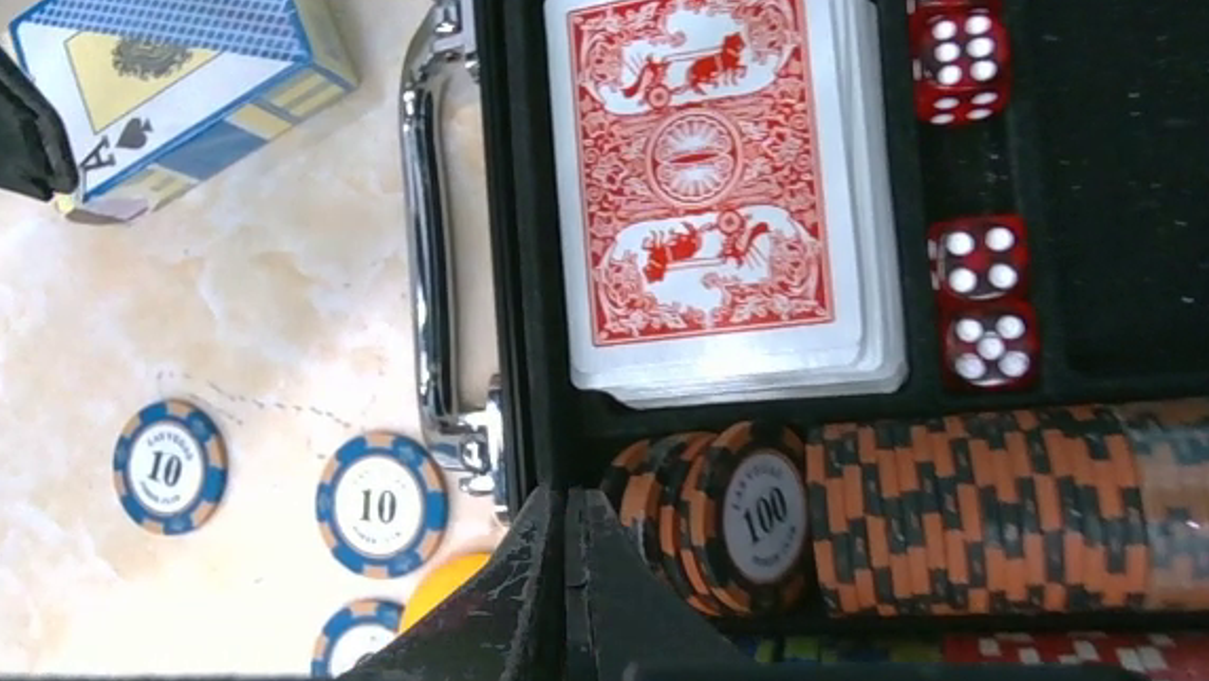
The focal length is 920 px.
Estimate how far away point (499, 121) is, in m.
0.208
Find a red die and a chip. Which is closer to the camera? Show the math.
Red die: at (979, 252), depth ≈ 18.4 cm
Chip: at (381, 491), depth ≈ 25.2 cm
Compare the depths: 18.4 < 25.2
Closer: red die
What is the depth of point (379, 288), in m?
0.256
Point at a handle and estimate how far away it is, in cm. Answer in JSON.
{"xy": [461, 436], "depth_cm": 21.6}
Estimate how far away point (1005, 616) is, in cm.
18.0
